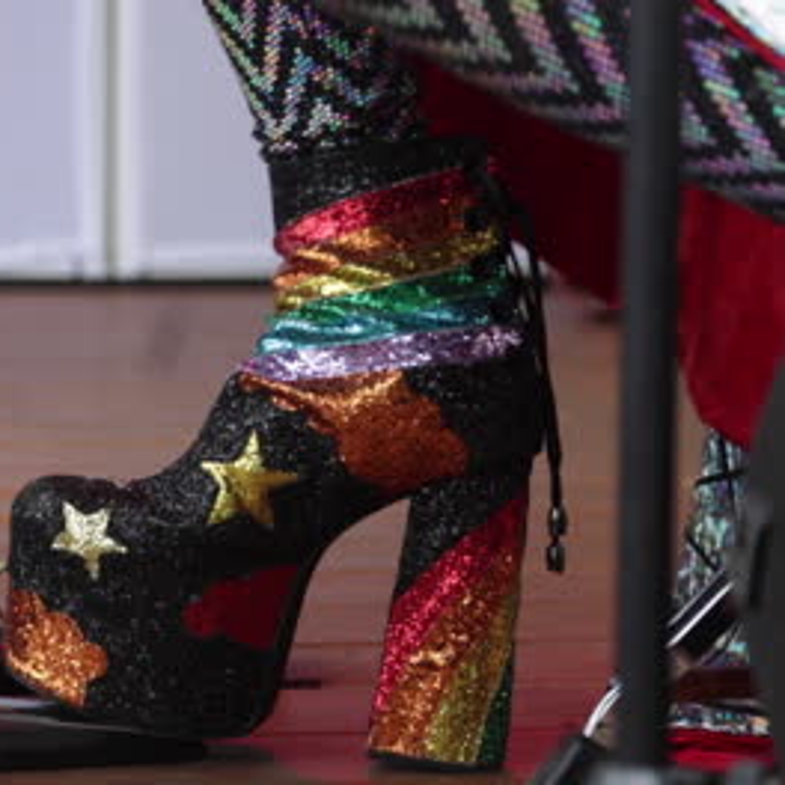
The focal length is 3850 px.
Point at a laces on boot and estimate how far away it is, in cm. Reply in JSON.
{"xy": [542, 364], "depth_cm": 174.1}
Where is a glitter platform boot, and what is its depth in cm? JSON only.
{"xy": [310, 468], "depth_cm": 171.3}
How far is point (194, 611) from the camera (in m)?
1.75
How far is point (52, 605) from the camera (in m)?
1.76
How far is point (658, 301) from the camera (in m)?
1.14
